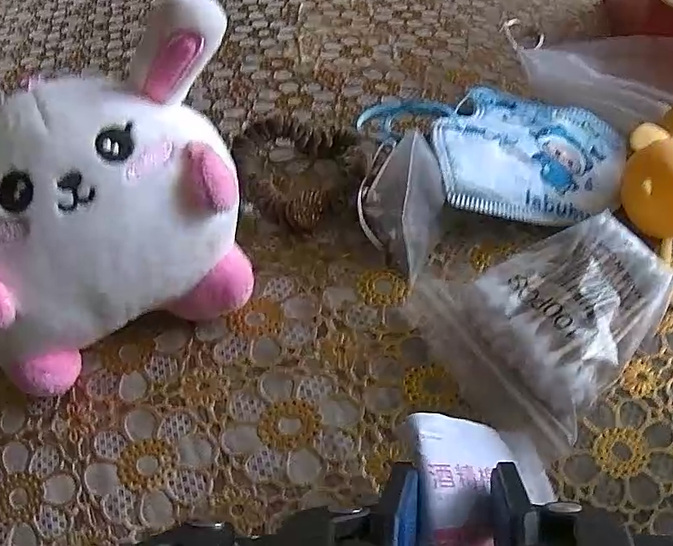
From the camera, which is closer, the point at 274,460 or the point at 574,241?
the point at 274,460

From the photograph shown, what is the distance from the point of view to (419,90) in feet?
1.097

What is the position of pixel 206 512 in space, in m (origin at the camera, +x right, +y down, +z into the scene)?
(-0.041, 0.071, 0.177)

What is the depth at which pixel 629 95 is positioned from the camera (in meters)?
0.301

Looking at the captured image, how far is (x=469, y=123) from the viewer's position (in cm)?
28.3

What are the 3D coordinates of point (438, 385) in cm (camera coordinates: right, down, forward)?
(3.4, 3.8, 20.7)

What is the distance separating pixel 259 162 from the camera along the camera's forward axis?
0.893ft

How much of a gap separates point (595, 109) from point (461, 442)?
8.98 inches

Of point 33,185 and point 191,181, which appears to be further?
point 191,181

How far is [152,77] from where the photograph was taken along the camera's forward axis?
182mm

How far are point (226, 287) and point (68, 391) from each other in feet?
0.227

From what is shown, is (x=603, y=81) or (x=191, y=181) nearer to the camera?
(x=191, y=181)

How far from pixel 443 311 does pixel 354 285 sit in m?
0.039

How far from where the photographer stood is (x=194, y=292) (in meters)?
0.212

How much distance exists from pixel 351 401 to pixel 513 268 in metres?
0.073

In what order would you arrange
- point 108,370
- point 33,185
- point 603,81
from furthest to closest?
point 603,81 > point 108,370 > point 33,185

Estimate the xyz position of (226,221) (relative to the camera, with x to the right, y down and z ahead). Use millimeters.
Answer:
(-36, -17, 202)

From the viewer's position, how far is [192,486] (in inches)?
7.22

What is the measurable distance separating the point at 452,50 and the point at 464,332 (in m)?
0.230

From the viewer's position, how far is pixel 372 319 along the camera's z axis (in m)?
0.226

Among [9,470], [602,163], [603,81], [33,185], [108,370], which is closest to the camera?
[33,185]

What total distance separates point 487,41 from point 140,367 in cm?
29.7

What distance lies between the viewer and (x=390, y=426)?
19.6 centimetres
